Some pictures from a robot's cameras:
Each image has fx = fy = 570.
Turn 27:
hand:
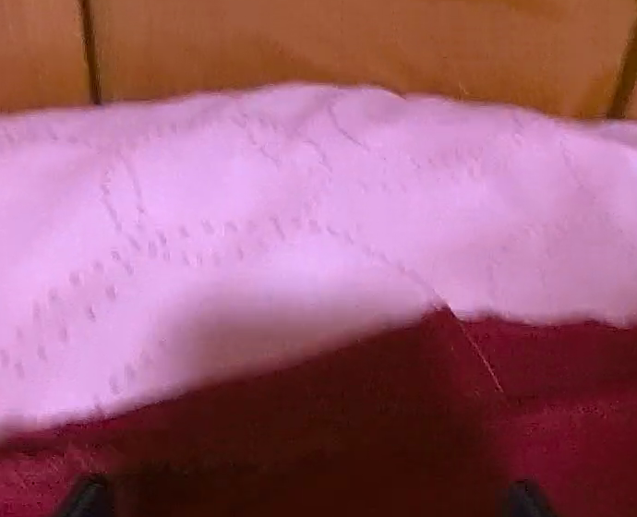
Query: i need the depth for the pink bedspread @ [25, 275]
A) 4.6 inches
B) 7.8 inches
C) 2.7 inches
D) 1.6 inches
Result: B
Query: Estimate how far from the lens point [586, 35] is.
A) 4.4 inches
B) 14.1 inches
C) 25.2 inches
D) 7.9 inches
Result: B
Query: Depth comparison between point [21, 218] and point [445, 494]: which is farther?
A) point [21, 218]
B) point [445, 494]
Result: A
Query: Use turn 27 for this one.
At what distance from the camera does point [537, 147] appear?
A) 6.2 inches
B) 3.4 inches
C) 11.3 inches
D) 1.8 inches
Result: C
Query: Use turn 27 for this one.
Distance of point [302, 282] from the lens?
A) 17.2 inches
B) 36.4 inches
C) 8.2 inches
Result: C
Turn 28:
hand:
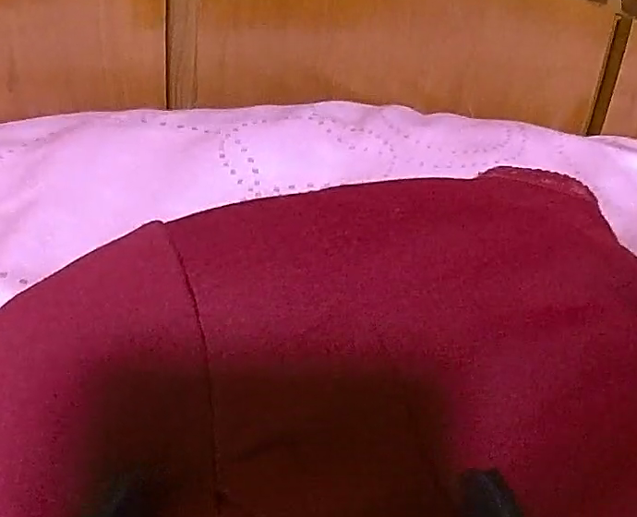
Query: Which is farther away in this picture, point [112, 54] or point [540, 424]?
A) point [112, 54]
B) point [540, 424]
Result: A
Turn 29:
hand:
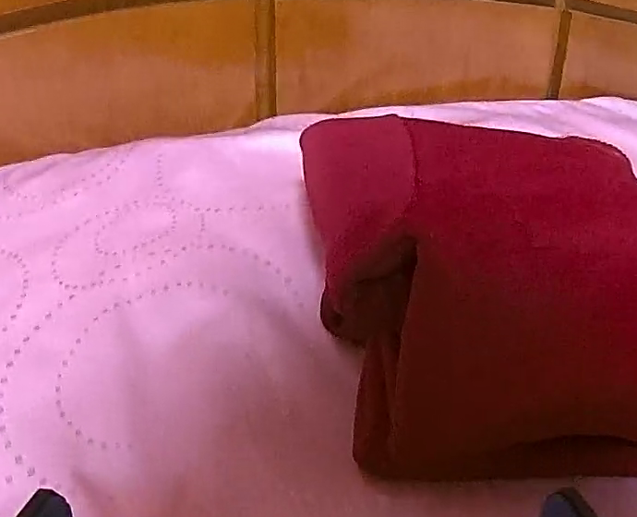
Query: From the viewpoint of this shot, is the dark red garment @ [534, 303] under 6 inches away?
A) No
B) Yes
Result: A
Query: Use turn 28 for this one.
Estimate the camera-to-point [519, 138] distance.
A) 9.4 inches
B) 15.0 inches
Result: B
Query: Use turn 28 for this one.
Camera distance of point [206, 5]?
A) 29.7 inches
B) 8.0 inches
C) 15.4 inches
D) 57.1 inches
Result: C
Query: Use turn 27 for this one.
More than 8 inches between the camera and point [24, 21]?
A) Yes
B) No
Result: A
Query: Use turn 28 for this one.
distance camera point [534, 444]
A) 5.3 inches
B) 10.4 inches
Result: A
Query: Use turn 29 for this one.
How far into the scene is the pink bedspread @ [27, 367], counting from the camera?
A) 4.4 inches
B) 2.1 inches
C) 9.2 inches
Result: C
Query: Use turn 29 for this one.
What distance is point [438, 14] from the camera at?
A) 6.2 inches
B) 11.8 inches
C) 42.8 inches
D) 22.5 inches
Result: D
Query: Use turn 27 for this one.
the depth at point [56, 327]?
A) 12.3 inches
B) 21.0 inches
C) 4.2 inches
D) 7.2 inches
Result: D
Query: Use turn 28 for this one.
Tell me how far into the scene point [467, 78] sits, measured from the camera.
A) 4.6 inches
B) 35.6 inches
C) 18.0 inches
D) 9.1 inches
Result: C
